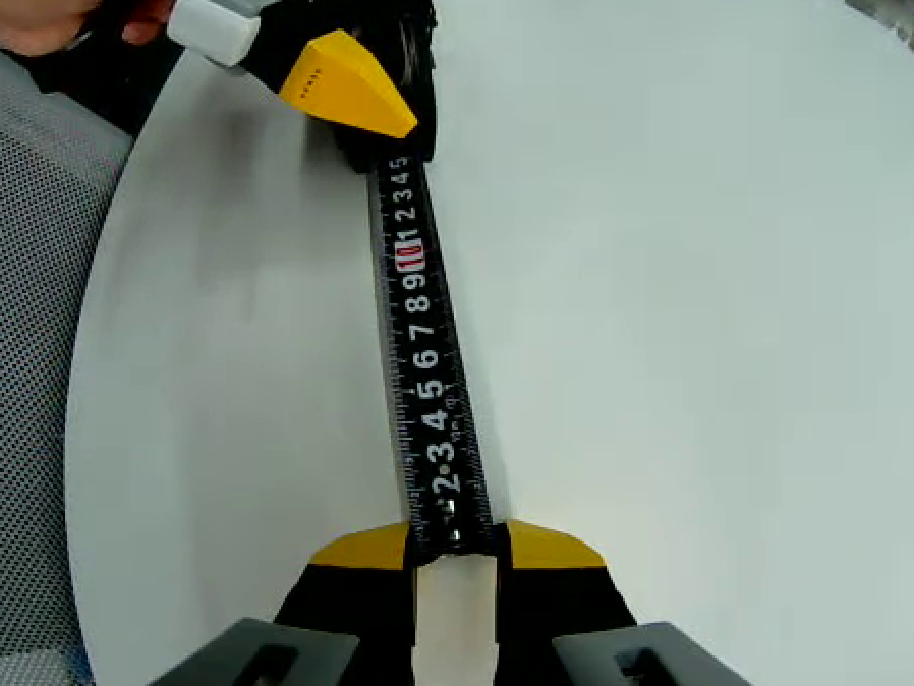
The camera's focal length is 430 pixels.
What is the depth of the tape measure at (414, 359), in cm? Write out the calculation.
Real span: about 2.2 cm
Edges: (387, 364), (460, 353)
Span in pixels = sqrt((460 - 387)^2 + (364 - 353)^2) = 74 px
Distance from the camera = focal length * real span / span in pixels = 430 * 2.2 / 74 = 12.8 cm
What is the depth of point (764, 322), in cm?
14.8
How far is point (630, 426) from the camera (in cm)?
13.8
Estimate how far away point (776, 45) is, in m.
0.229
